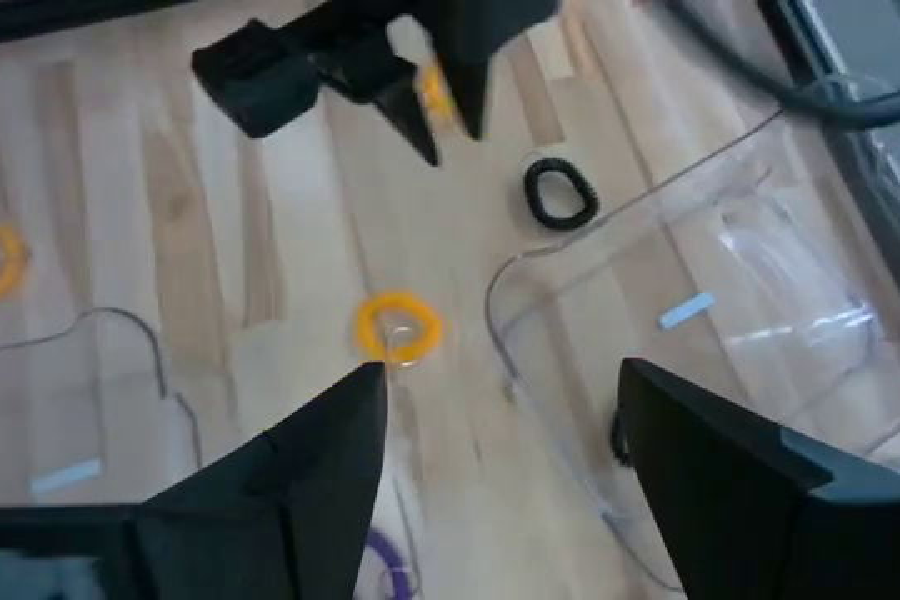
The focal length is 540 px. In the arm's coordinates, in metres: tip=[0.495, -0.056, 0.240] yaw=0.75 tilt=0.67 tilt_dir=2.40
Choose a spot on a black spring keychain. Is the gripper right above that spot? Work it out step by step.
Black spring keychain: pixel (549, 165)
Where the gripper would land: (503, 448)
Offset right in the image ≈ 0.035 m
Offset up in the image ≈ 0.194 m
Image right, in the arm's axes = (cos(yaw), sin(yaw)) = (cos(0.75), sin(0.75)) = (0.732, 0.682)
Image up, in the arm's axes = (-sin(yaw), cos(yaw)) = (-0.682, 0.732)
Move = offset right × image right + offset up × image up = 0.035 × (0.732, 0.682) + 0.194 × (-0.682, 0.732) = (-0.107, 0.166) m
New position = tip + move = (0.495, -0.056) + (-0.107, 0.166) = (0.388, 0.110) m
Length of the move = √((-0.107)² + 0.166²) = 0.197 m
Lined up (within 0.02 m)? 0.197 ≥ 0.02, so no
